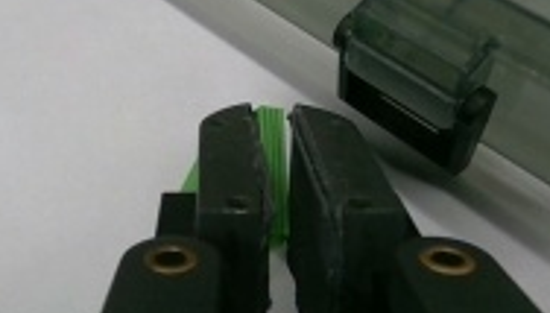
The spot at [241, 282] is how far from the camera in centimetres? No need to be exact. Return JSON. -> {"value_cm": 8}
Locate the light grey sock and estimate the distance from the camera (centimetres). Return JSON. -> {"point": null, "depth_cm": null}
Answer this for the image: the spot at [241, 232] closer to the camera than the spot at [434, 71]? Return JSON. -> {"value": true}
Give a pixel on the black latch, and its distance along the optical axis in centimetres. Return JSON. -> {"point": [413, 86], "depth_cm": 10}
